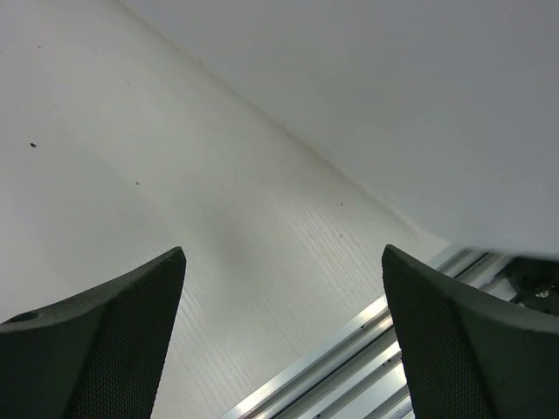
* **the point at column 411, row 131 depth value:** 32.1 centimeters
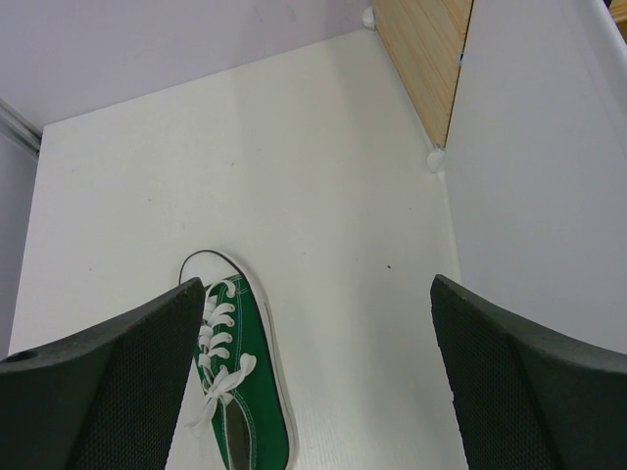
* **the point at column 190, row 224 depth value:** 52.1 centimeters
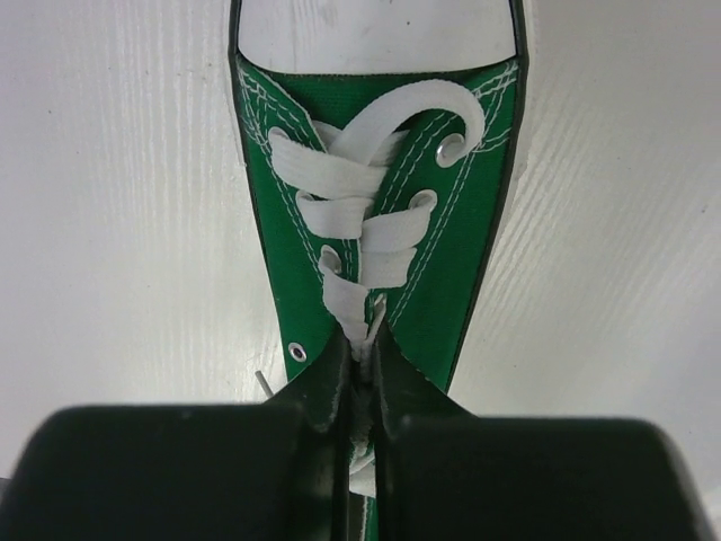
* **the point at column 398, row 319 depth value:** 14.0 centimeters
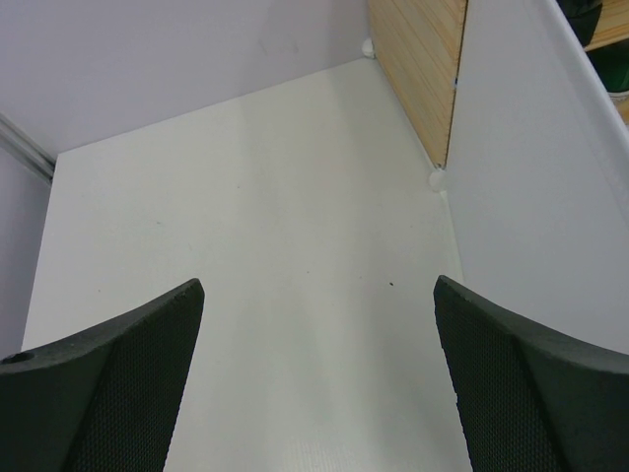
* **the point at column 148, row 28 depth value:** 55.6 centimeters
